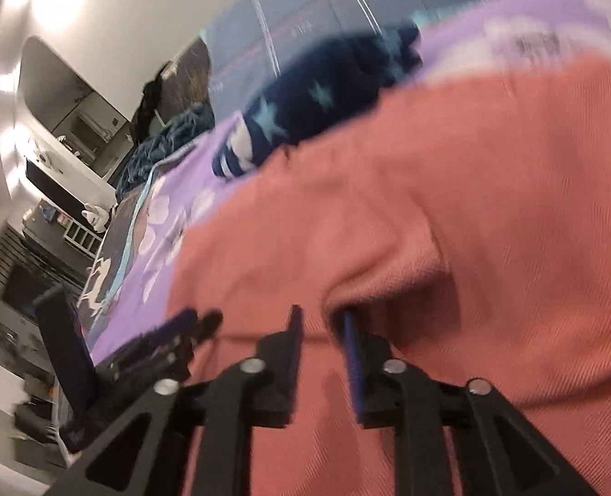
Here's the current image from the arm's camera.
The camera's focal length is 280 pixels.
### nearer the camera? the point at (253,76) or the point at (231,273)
The point at (231,273)

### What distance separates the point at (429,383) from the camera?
~6.8 centimetres

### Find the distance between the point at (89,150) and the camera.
~296.2 centimetres

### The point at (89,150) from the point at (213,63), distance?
~358.4 centimetres

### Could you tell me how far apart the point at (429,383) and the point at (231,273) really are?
~19.0 centimetres

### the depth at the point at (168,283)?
~37.5 centimetres

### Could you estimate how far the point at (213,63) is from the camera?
~82.8 centimetres

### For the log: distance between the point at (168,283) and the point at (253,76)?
~69.6 centimetres

